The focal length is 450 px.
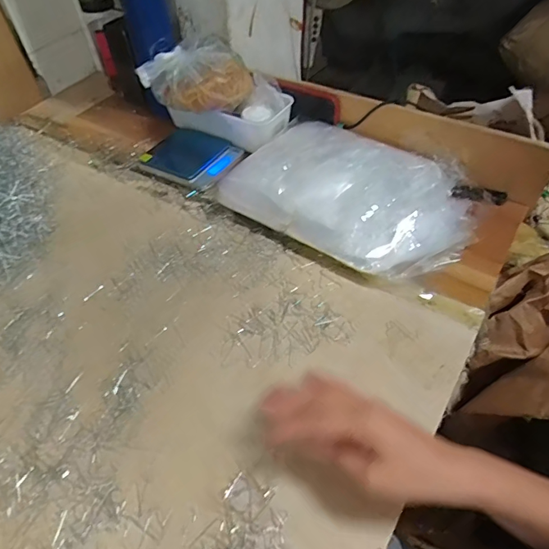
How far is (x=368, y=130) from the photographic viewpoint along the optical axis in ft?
2.09

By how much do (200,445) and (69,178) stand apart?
1.489ft

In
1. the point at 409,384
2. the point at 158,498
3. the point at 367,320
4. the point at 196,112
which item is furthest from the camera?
the point at 196,112

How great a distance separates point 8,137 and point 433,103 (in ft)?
2.75

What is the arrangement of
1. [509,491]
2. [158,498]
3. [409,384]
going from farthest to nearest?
[409,384], [158,498], [509,491]

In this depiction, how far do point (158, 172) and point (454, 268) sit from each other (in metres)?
0.43

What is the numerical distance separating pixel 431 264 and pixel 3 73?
731 mm

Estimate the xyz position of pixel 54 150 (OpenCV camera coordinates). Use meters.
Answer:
(-0.341, -0.192, 0.715)

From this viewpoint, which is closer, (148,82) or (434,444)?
(434,444)

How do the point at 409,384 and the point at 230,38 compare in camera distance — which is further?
the point at 230,38

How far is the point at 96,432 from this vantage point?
416mm

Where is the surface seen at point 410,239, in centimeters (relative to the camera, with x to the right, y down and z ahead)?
(15.1, -3.8, 50.0)

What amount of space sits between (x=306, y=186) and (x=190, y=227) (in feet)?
0.52

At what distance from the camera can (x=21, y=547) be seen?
1.172 feet

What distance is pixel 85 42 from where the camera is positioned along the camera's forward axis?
85.1 cm

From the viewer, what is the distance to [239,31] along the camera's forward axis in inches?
27.49

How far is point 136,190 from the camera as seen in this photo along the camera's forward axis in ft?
2.13

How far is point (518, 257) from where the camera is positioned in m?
0.66

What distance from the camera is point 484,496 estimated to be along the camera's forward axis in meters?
0.31

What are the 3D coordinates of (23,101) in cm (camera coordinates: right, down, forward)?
(-42.9, -29.5, 79.4)

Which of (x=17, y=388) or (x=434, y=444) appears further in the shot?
(x=17, y=388)

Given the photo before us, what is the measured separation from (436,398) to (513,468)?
94 mm

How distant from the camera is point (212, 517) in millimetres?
364
